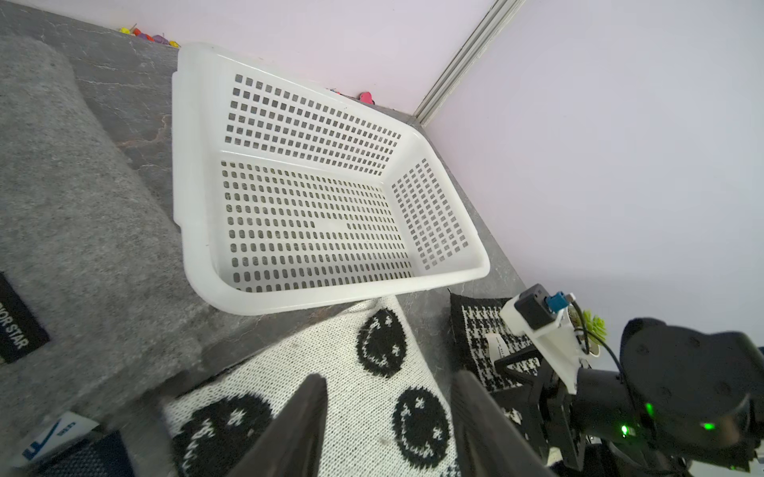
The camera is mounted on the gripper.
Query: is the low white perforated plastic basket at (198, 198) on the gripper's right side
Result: no
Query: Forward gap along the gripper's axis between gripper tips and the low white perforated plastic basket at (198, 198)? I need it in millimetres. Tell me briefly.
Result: Estimated 111 millimeters.
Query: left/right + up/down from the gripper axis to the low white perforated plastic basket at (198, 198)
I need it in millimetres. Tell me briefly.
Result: Shift 126 millimeters to the left and 27 millimeters up.
